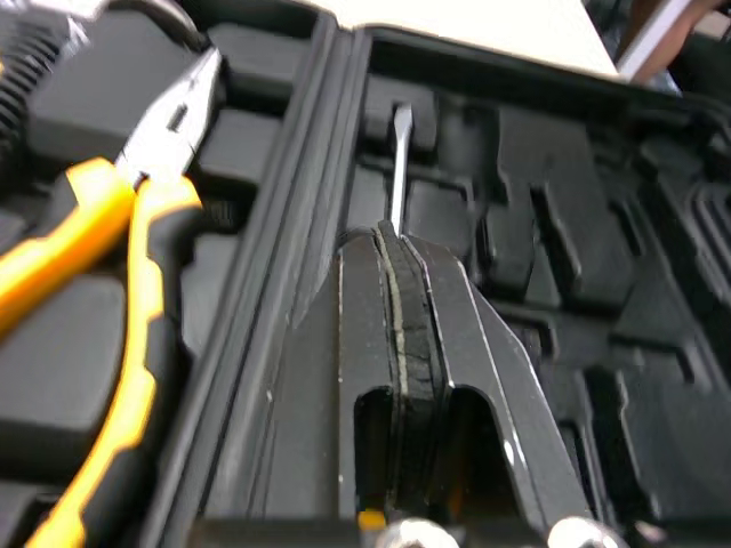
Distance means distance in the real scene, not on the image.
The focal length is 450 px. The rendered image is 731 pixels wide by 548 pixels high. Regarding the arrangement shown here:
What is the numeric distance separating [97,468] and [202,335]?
0.034 metres

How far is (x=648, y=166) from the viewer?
0.205 meters

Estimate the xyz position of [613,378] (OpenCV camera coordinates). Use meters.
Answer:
(0.069, 0.029, 0.123)

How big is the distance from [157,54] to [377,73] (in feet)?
0.308

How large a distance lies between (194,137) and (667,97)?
0.724 feet

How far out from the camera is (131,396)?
93mm

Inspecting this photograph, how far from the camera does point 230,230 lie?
0.135 metres

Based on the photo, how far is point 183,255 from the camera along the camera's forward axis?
118 mm

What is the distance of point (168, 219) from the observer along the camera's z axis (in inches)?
4.72

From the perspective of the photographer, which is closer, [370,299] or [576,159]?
[370,299]

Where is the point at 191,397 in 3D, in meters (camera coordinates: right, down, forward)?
(-0.038, 0.027, 0.097)

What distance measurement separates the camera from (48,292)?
0.107 meters

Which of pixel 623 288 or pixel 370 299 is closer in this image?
pixel 370 299

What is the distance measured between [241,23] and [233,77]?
0.050m

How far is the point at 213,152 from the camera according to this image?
14.6 centimetres

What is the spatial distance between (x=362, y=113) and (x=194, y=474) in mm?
140

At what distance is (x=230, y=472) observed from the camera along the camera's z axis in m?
0.088

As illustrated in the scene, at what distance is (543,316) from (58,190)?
0.145 metres

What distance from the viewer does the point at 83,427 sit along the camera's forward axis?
91 mm

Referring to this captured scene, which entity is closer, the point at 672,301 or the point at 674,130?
the point at 672,301

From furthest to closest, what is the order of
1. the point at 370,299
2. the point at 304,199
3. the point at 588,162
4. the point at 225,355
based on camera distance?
the point at 588,162, the point at 304,199, the point at 225,355, the point at 370,299

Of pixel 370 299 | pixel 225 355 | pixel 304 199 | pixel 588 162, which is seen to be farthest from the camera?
pixel 588 162

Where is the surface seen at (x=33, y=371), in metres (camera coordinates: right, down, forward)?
(-0.072, 0.021, 0.096)
